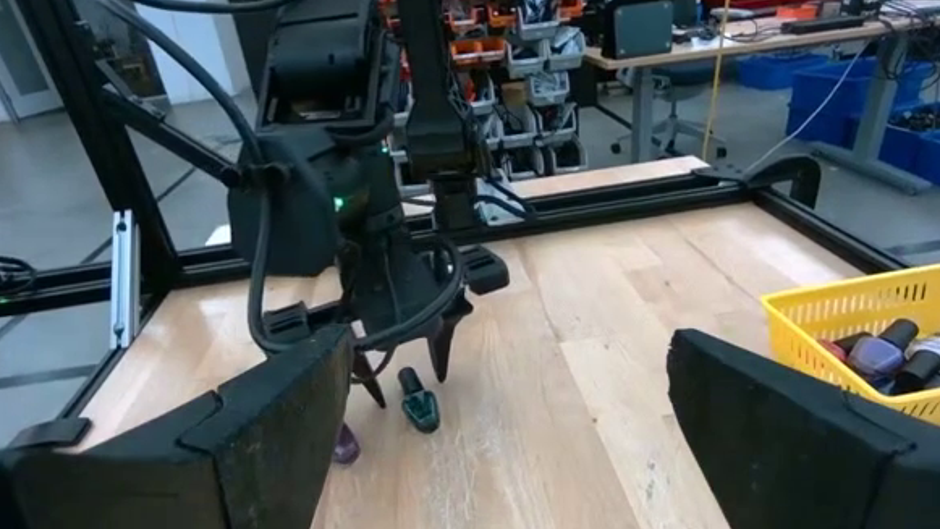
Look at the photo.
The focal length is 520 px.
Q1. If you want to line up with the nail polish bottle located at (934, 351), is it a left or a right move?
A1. right

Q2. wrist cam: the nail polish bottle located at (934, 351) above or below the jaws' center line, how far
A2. down: 0.123 m

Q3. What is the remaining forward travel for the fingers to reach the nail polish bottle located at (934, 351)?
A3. 0.200 m

